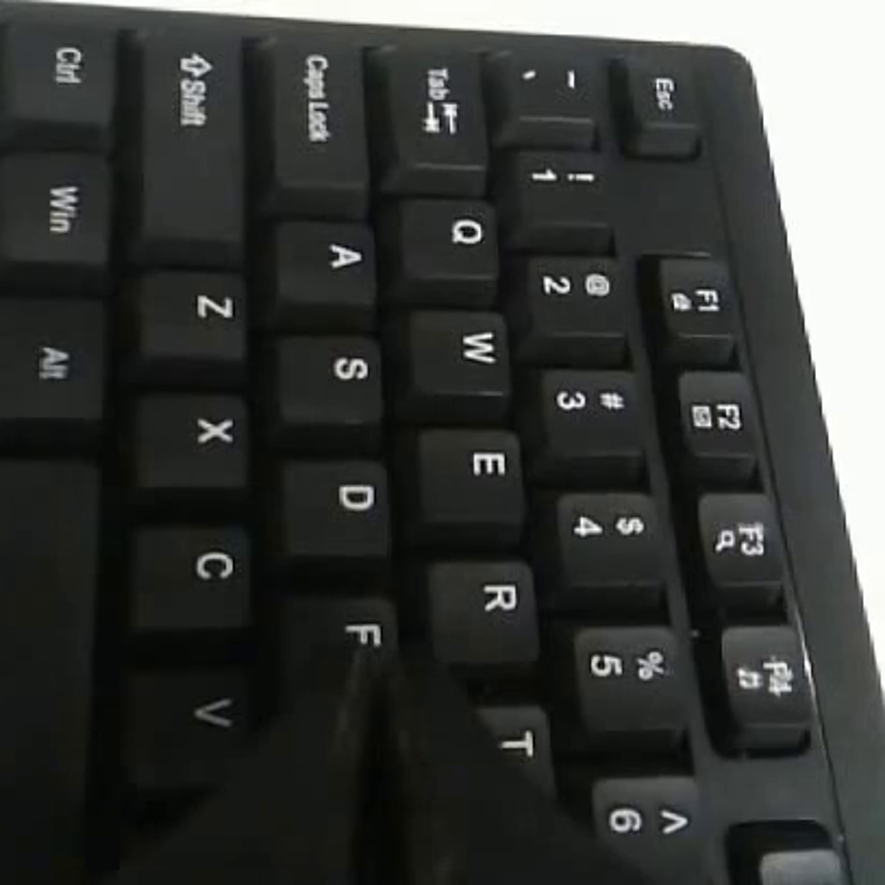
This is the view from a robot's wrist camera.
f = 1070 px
Which way to the keyboard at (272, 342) from the tool tip, left or right?
Answer:
left
Looking at the wrist camera feed, what's the up/down separation between the keyboard and the gripper's pointing line? (in cm)
Answer:
up: 3.9
What advance is still needed to bring the fingertips level with the keyboard? (in cm) Digits only.
Answer:
4.6
